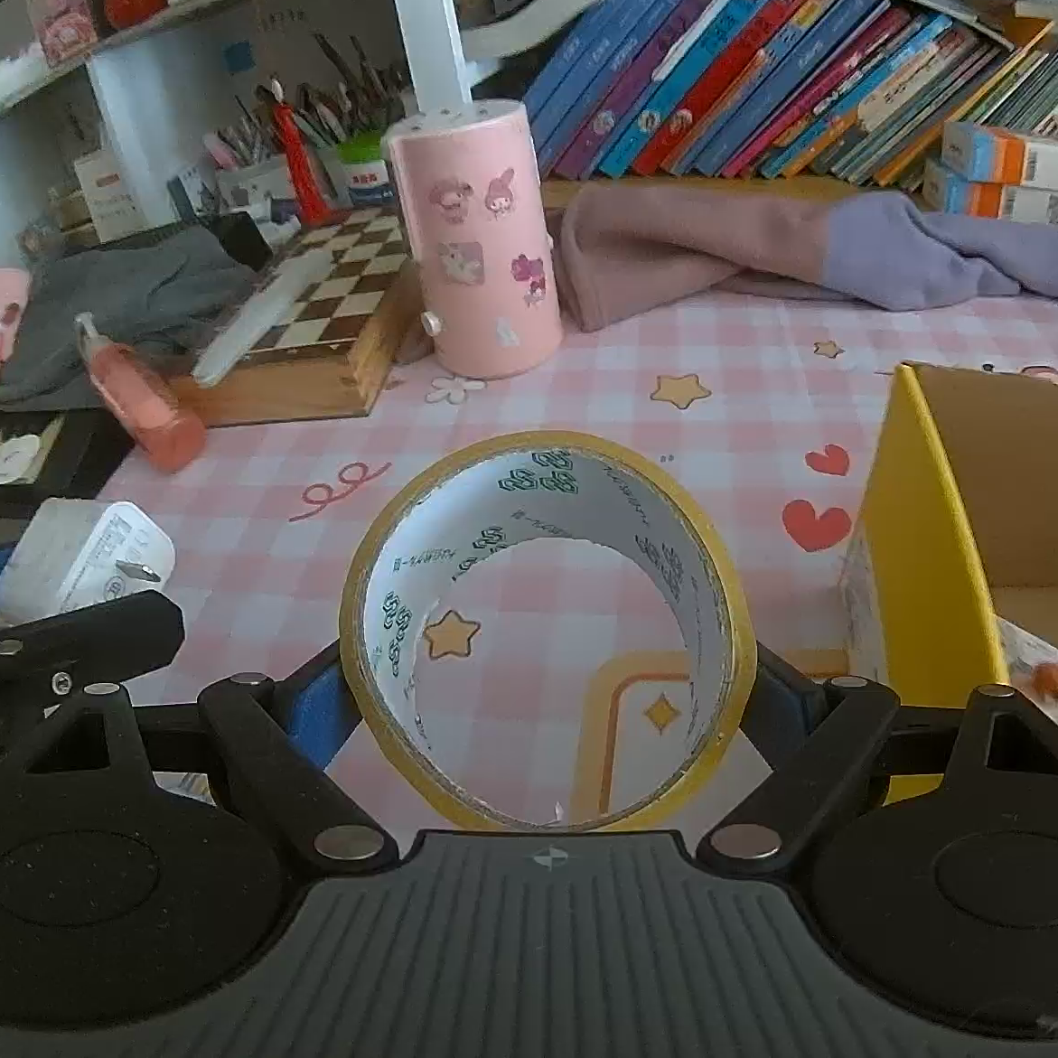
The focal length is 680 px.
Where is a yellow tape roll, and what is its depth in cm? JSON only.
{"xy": [500, 492], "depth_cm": 13.8}
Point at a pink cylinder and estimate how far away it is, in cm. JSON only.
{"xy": [465, 171], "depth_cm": 33.5}
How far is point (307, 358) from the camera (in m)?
0.392
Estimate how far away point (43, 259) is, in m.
0.776
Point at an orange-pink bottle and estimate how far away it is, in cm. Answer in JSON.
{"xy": [169, 432], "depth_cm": 38.3}
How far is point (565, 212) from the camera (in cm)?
48.6
